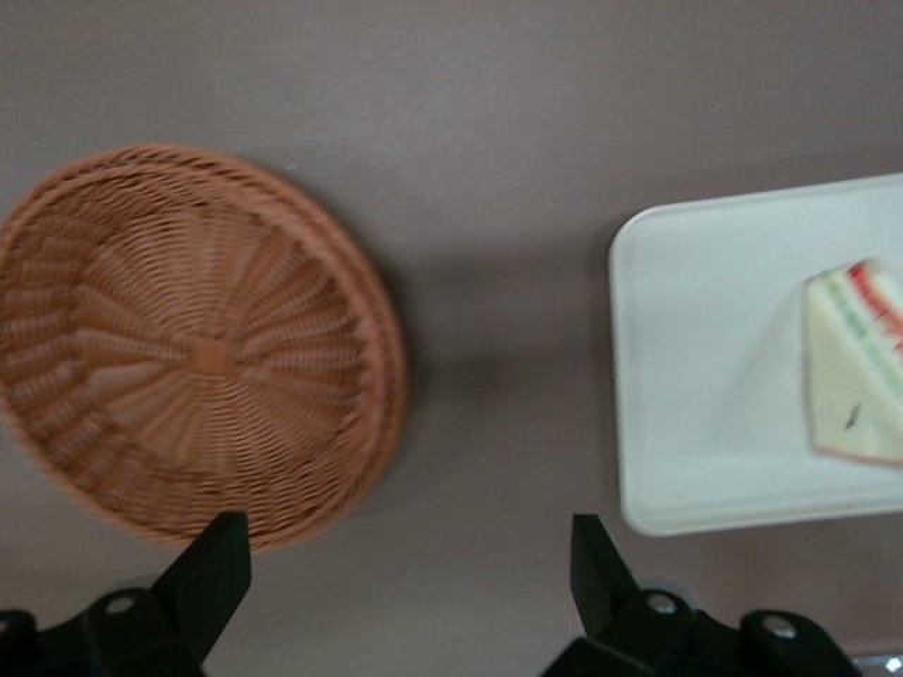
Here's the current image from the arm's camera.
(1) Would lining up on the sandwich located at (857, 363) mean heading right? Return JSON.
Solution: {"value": true}
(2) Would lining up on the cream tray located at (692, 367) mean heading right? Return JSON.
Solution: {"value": true}
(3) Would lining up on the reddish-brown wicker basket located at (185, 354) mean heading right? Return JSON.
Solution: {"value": false}
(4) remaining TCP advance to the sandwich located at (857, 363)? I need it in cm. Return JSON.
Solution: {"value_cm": 25.0}
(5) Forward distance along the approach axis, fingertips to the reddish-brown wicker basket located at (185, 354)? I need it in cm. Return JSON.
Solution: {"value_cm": 25.5}
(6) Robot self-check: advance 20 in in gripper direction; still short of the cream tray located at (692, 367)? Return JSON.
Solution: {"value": false}
